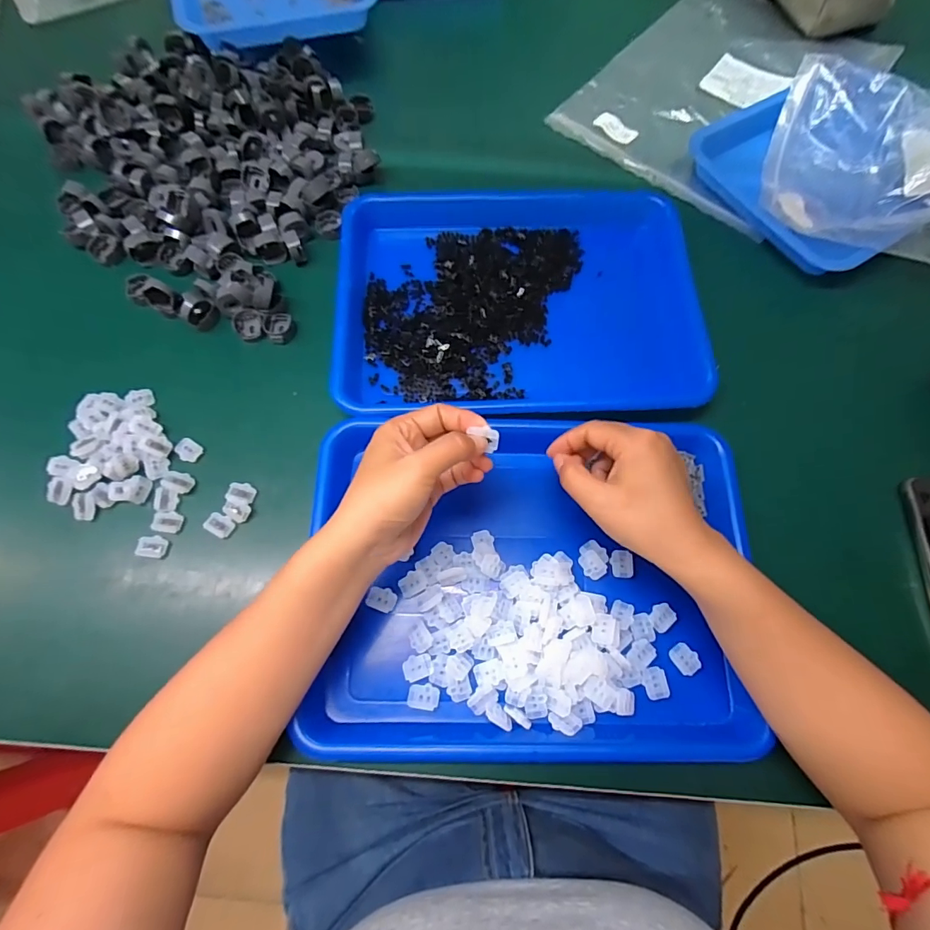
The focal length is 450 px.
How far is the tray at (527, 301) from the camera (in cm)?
42.3
